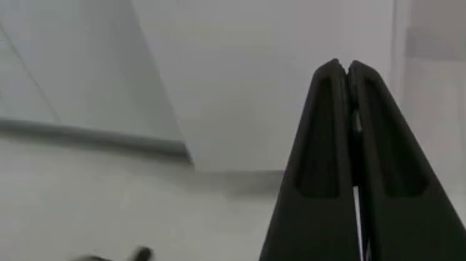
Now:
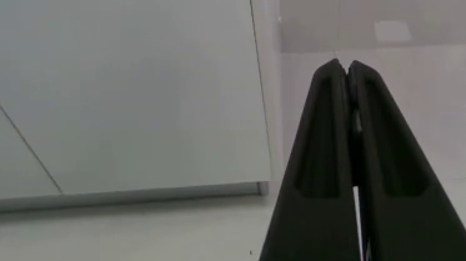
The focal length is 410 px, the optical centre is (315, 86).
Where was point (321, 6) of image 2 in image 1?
[450, 18]
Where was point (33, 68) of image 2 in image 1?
[209, 34]
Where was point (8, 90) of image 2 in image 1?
[187, 50]
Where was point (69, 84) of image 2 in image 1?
[232, 51]
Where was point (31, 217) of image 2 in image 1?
[178, 161]
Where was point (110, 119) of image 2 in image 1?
[256, 86]
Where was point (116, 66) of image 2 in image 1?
[271, 41]
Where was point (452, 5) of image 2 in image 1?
out of view
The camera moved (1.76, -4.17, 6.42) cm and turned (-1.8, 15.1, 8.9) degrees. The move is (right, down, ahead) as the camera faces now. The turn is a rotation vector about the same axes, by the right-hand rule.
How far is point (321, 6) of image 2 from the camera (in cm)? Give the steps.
Match in image 1: (450, 18)
Lens distortion: small
Without the rotation = (450, 18) rotated by (1.8, -15.1, -8.9) degrees = (326, -3)
Shift in y = -3 - 6 = -9 px, too small to triangulate
Estimated depth ≈ 119.2 cm
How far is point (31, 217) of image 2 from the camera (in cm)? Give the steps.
Match in image 1: (178, 161)
Lens distortion: small
Without the rotation = (178, 161) rotated by (1.8, -15.1, -8.9) degrees = (60, 189)
Shift in x = 60 - 31 = 29 px
Pixels from centre = 60 - 315 = -255 px
Depth = (focal length × move right - pixels from centre × move ahead) / shift = (410 × 1.76 - (-255) × 6.42) / 29 = (721.6 - (-1637.1)) / 29 = 2358.7 / 29 = 81.3 cm
